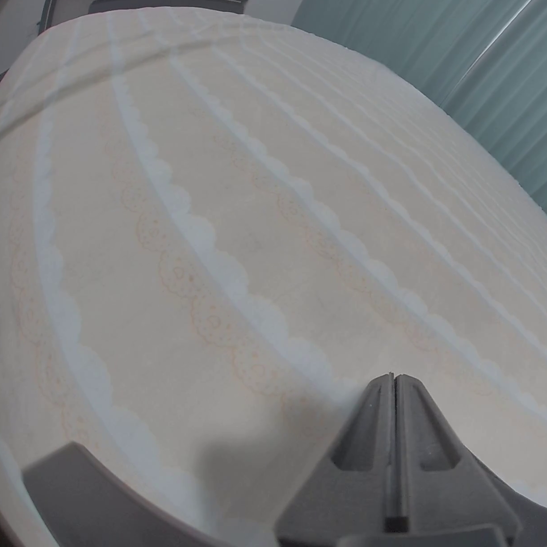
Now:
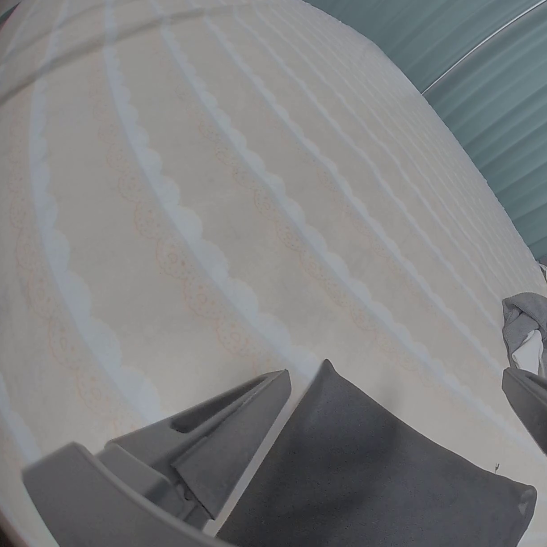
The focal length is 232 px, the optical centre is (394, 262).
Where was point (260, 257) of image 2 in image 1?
[287, 268]
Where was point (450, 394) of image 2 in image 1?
[528, 418]
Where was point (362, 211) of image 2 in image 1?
[402, 214]
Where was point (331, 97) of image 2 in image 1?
[351, 108]
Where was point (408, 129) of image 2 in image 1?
[434, 135]
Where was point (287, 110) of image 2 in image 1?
[307, 120]
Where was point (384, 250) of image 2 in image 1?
[433, 255]
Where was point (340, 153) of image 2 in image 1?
[369, 157]
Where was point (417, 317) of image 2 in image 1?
[482, 329]
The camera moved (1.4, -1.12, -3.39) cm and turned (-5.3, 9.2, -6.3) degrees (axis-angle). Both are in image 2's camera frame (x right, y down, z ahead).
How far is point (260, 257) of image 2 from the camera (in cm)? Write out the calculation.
In image 1: (287, 268)
Lens distortion: too large to triangulate
Depth ≈ 14.2 cm
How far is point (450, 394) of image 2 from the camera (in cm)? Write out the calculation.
In image 1: (528, 418)
Lens distortion: too large to triangulate
Depth ≈ 21.5 cm
